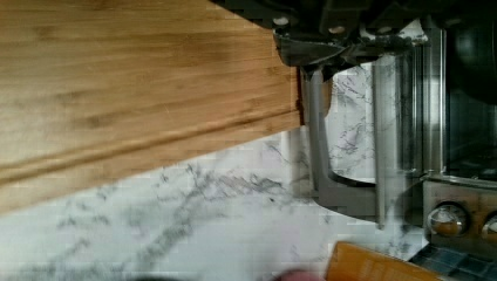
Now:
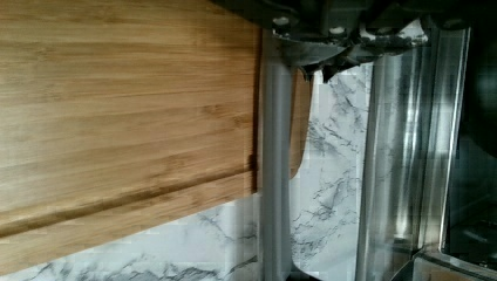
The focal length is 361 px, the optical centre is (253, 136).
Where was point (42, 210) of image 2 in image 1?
[192, 127]
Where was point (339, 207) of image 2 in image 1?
[360, 145]
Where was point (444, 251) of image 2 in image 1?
[445, 174]
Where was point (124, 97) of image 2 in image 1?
[226, 63]
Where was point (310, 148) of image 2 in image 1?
[334, 99]
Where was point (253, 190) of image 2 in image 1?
[302, 123]
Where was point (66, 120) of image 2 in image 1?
[200, 76]
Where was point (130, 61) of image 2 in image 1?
[227, 42]
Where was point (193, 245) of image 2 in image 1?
[265, 163]
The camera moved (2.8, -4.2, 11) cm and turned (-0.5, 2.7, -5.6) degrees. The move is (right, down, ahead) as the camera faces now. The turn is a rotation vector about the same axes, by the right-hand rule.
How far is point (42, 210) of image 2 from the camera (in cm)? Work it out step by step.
In image 1: (192, 127)
Lens distortion: small
With the camera's turn undone = (192, 127) rotated by (0.5, -2.7, 5.6) degrees = (176, 117)
Shift in x = 176 − 42 = 134 px
Pixels from centre = 176 − 253 = -77 px
Depth = (focal length × move right − pixels from centre × move ahead) ÷ shift = (361 × 2.8 − (-77) × 11) ÷ 134 = (1010.8 − (-847)) ÷ 134 = 1857.8 ÷ 134 = 13.9 cm
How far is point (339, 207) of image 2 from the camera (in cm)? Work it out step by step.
In image 1: (360, 145)
Lens distortion: small
With the camera's turn undone = (360, 145) rotated by (0.5, -2.7, 5.6) degrees = (341, 151)
Shift in y = 151 − 207 = -56 px
Pixels from centre = 151 − 136 = 15 px
Depth = (focal length × move down − pixels from centre × move ahead) ÷ shift = (361 × (-4.2) − 15 × 11) ÷ (-56) = (-1516.2 − 165) ÷ (-56) = -1681.2 ÷ (-56) = 30.0 cm
